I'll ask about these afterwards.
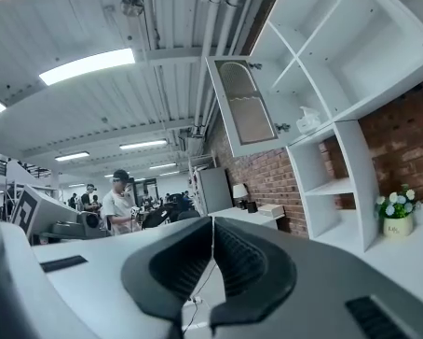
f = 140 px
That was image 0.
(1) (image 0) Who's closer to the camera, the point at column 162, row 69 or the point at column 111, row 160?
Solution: The point at column 162, row 69.
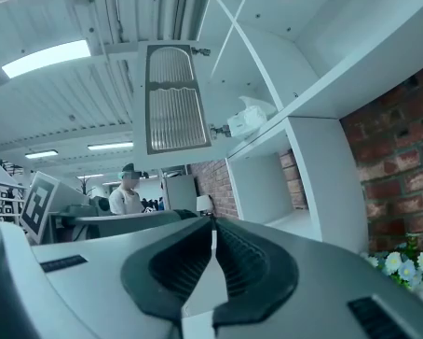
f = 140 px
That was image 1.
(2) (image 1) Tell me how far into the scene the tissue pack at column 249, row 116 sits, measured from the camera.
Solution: 1.0 ft.
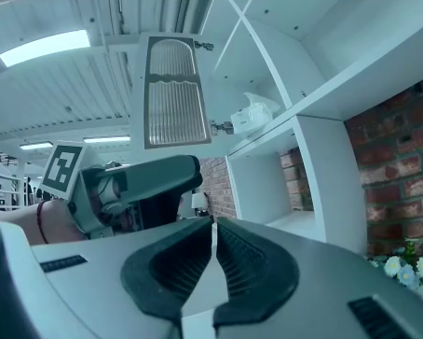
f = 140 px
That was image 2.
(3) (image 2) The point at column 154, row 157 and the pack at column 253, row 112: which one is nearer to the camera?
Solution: The pack at column 253, row 112.
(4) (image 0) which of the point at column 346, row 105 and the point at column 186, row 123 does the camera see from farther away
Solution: The point at column 186, row 123.
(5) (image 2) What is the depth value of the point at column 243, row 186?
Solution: 1.5 ft.
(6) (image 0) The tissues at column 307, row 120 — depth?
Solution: 1.6 ft.
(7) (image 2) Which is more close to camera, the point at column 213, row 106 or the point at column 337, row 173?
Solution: The point at column 337, row 173.
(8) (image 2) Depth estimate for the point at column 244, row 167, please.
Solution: 1.5 ft.
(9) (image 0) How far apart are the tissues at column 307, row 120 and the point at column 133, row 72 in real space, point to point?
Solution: 7.3 ft.
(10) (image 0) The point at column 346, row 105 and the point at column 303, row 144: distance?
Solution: 0.9 ft.
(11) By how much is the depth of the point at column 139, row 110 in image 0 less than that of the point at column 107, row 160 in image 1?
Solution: 2.5 ft.
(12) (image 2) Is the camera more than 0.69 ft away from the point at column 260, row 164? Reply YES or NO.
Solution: YES.
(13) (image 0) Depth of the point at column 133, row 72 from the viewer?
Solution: 5.3 ft.
